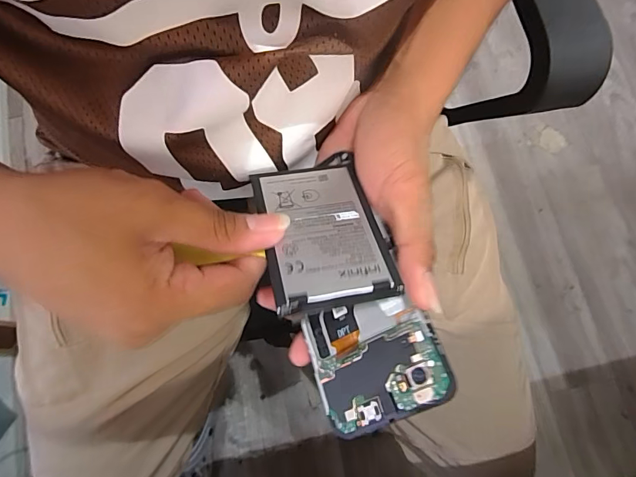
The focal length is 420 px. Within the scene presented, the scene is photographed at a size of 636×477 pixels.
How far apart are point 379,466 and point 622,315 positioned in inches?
24.64

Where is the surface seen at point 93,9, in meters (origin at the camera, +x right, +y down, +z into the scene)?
(-0.093, -0.094, 0.173)

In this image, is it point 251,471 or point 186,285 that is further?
point 251,471

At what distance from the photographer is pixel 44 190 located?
0.176 m

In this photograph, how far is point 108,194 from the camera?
18.3cm

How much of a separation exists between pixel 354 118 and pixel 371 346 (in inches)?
5.71

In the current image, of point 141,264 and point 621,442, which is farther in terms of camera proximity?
point 621,442

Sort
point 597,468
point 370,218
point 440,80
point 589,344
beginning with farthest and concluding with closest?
point 589,344 → point 597,468 → point 440,80 → point 370,218

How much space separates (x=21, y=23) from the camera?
8.47 inches

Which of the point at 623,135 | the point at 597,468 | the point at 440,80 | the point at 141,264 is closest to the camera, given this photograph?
the point at 141,264

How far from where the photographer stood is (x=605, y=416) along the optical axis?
85.6 cm

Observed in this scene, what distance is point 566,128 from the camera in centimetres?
104.7

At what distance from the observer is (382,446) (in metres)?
0.863

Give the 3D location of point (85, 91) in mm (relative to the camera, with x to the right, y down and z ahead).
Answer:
(-121, -76, 218)

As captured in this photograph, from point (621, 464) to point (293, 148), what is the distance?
3.164 feet

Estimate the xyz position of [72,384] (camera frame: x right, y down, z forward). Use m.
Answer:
(-0.201, 0.119, 0.343)

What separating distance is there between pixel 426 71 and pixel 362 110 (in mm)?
45

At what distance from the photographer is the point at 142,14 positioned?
0.186 m

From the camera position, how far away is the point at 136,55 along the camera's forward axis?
0.219 meters

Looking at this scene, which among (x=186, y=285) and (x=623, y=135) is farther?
(x=623, y=135)

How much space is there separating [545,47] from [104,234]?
14.22 inches

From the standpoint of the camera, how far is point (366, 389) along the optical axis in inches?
8.84

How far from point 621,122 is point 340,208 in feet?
3.674
